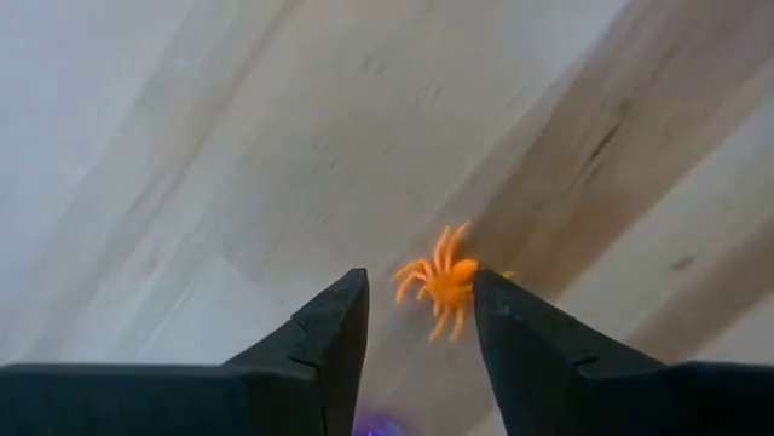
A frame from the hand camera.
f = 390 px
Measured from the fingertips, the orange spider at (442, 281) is 0.01 m away.
